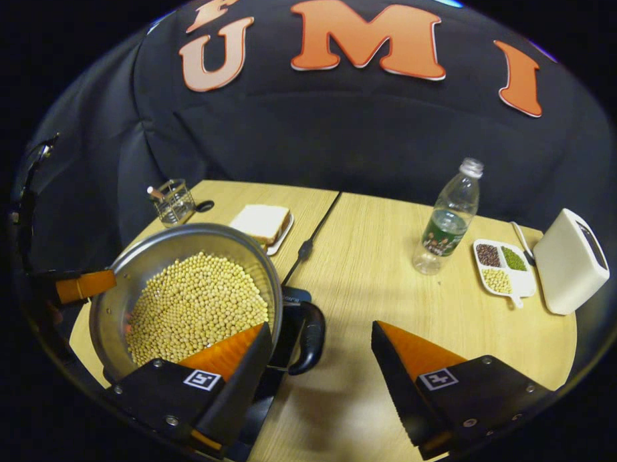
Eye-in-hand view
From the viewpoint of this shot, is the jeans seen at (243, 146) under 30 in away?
no jeans visible
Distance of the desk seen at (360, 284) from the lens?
13.3 in
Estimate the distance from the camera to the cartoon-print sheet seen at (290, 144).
no cartoon-print sheet in view
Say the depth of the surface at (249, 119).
21.8 in
